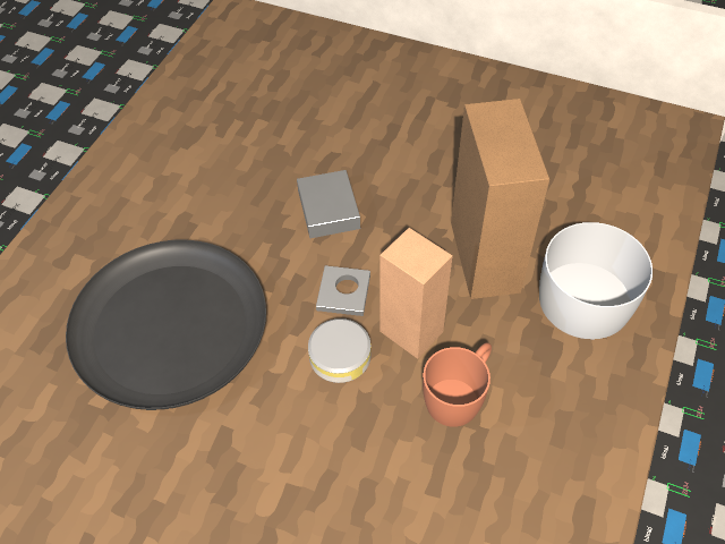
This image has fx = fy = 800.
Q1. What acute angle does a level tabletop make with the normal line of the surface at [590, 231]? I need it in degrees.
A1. 1

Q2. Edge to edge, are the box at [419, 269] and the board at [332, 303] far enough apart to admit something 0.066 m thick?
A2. No.

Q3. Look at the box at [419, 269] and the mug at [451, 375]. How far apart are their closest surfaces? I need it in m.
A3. 0.037

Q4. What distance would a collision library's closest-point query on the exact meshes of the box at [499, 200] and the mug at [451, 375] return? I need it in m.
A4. 0.102

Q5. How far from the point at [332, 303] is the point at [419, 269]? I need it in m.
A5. 0.214

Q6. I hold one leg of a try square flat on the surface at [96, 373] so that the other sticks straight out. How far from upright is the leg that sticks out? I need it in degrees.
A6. 20

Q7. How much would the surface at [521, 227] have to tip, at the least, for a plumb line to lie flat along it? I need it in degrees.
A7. 0

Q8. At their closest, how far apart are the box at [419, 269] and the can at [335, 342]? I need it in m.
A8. 0.025

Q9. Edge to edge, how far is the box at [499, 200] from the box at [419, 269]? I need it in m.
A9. 0.070

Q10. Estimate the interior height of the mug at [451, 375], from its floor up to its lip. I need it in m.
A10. 0.071

